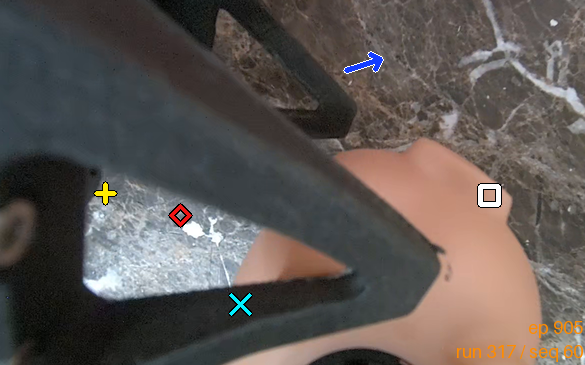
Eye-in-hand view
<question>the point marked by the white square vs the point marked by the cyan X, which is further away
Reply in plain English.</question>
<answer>My answer is the point marked by the white square.</answer>
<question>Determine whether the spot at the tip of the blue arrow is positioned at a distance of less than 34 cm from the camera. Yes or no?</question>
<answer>yes</answer>
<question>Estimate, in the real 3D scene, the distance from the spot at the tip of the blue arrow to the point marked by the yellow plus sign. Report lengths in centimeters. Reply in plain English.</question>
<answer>About 15.9 cm apart.</answer>
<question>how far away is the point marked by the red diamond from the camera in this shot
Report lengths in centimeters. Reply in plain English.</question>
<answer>About 19.3 cm from the camera.</answer>
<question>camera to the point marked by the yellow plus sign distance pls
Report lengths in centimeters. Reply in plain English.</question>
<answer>19.8 cm.</answer>
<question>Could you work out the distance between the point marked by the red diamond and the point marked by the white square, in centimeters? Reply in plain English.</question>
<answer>About 15.4 cm, straight-line.</answer>
